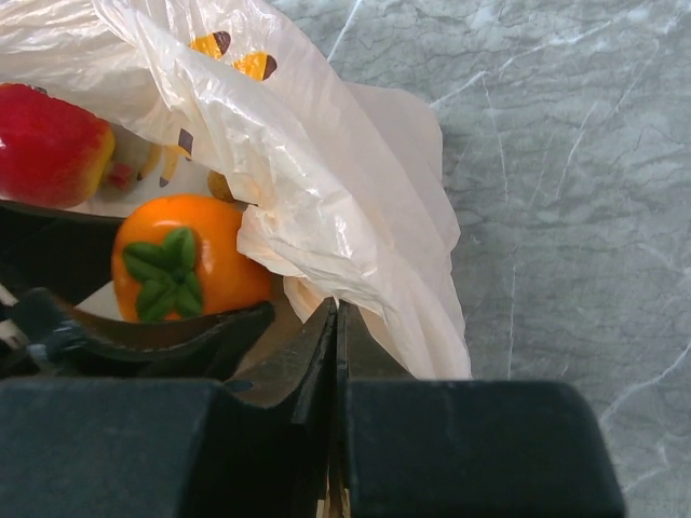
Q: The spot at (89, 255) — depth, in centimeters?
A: 22cm
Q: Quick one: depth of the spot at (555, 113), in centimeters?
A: 21cm
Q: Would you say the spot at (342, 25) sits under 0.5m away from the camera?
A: Yes
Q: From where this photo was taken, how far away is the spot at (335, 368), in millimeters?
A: 93mm
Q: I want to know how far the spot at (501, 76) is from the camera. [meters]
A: 0.22m
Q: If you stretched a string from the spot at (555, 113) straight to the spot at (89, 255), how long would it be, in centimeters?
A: 25cm
